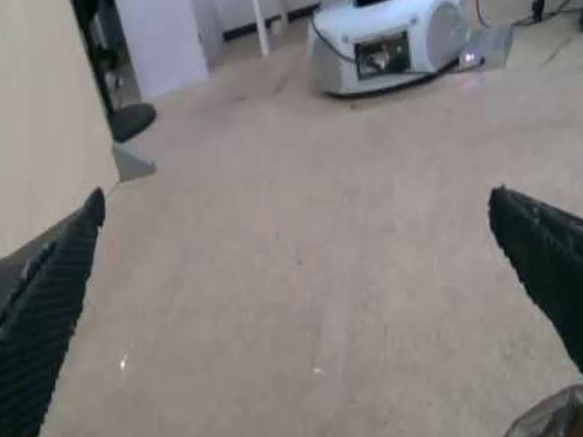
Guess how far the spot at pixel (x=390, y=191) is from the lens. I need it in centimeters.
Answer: 117.5
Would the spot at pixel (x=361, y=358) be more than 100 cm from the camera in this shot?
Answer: No
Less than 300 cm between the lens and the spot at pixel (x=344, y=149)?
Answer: Yes
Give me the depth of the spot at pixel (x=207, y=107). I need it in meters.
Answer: 2.130
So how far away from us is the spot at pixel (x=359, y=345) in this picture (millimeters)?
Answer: 831
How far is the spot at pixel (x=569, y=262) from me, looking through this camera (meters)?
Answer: 0.097
